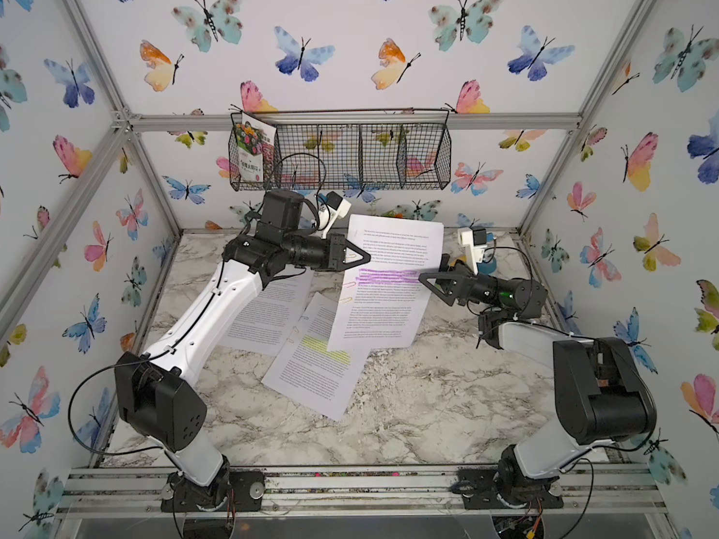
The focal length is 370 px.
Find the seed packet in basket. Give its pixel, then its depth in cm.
(253, 137), 89.6 cm
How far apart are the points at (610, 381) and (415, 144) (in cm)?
69.7
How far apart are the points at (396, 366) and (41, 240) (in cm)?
80.3
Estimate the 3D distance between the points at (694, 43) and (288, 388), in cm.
107.6
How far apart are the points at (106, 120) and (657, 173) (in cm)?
127.0
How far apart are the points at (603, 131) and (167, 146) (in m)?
1.13
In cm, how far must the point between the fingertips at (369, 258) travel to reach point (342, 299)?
9.6
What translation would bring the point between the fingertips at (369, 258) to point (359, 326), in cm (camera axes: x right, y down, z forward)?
-1.4, 14.3, 5.9
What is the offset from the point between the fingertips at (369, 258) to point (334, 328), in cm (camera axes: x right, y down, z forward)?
-6.6, 14.3, 3.7
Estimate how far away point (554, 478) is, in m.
0.64
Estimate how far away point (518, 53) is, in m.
0.85
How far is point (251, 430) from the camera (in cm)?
83.6
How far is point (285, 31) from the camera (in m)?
0.81
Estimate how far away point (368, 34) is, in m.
0.82
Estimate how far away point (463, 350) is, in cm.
95.8
